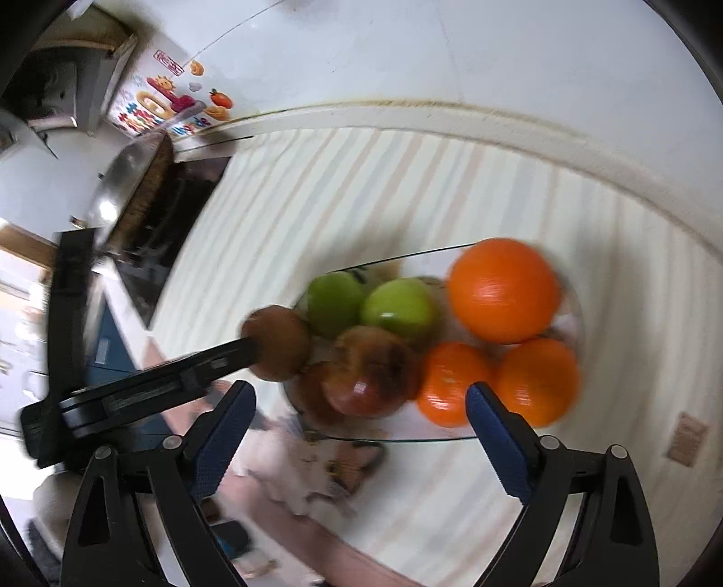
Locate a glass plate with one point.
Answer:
(406, 439)

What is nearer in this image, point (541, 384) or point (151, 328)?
point (541, 384)

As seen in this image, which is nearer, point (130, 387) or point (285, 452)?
point (130, 387)

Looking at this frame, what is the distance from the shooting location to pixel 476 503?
0.622 ft

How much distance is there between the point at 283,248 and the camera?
1.149ft

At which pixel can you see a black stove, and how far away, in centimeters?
(171, 216), 46.1 centimeters

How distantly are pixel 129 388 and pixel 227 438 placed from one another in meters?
0.063

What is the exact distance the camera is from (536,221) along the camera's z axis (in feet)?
0.761

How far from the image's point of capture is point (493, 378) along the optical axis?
173 millimetres

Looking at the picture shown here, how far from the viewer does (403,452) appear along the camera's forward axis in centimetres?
23.1

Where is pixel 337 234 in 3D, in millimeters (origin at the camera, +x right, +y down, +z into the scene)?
(-26, -86, 321)

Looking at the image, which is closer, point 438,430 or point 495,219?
point 438,430

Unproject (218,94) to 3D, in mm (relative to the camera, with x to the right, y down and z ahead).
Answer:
(-272, -411, 369)

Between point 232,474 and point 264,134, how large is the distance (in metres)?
0.594

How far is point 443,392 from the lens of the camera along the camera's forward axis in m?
0.179

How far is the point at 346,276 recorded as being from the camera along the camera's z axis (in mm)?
242

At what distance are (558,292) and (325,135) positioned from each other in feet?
1.301

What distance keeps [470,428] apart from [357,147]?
0.368 metres

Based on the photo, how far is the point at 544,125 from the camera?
20.3 cm

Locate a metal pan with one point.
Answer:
[121,180]

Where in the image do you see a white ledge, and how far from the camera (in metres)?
(452, 113), 0.255 metres
